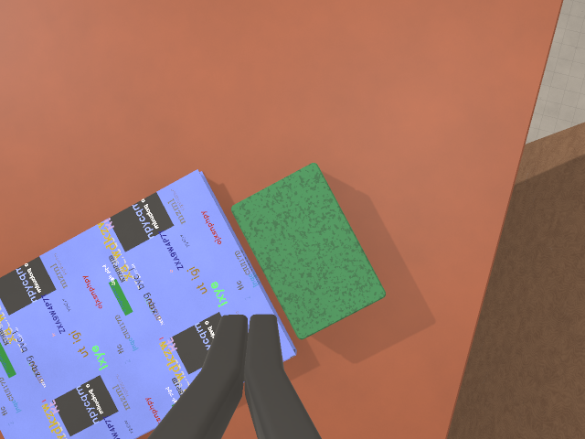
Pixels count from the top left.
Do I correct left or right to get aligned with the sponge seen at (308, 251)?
right
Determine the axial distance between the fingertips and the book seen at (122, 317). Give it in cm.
17.0
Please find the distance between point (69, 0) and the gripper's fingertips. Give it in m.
0.334
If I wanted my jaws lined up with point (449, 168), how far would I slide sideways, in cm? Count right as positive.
13.6
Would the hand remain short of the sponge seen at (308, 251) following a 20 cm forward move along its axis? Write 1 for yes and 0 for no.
0
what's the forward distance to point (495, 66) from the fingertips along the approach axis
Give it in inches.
8.8
